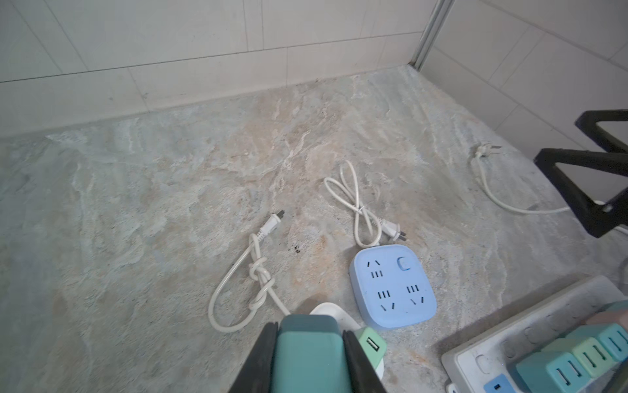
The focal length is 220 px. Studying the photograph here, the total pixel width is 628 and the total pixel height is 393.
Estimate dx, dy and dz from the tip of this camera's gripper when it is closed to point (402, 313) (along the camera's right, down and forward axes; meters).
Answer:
(0.124, 0.070, 0.177)

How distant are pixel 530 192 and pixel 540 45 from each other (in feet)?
1.040

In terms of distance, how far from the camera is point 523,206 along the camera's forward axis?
0.431 meters

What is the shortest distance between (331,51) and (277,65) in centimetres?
15.6

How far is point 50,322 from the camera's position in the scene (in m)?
0.254

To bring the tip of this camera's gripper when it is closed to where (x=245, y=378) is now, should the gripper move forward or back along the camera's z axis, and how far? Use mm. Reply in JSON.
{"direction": "back", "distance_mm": 33}

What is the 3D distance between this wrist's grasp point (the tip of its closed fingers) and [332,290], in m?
0.224

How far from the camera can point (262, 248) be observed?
0.328 m

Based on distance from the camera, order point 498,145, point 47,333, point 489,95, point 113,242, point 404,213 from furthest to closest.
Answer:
point 489,95 → point 498,145 → point 404,213 → point 113,242 → point 47,333

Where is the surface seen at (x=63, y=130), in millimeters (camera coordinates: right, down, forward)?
(-463, -144, 422)

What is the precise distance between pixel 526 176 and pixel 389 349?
0.486m

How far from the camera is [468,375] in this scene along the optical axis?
0.803 feet

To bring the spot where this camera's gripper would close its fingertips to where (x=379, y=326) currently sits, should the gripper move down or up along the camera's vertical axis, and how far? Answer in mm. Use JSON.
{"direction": "down", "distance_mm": 81}

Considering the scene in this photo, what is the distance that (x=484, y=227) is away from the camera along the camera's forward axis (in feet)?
1.289

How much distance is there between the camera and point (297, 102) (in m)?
0.530

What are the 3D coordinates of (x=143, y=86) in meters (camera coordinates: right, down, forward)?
(-0.328, -0.234, 0.448)

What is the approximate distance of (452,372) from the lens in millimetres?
257

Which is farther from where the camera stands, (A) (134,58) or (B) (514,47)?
(B) (514,47)

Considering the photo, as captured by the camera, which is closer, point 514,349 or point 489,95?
point 514,349

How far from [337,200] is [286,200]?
9.1 cm

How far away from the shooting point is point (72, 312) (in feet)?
0.859

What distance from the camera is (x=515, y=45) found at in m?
0.526

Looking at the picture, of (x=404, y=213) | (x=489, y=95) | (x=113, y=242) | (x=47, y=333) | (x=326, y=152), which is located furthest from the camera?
(x=489, y=95)

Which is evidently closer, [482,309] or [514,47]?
[482,309]

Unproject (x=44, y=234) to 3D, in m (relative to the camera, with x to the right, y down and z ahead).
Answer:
(-0.364, 0.032, 0.307)

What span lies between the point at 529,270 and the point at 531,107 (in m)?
0.412

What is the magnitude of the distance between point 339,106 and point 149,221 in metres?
0.458
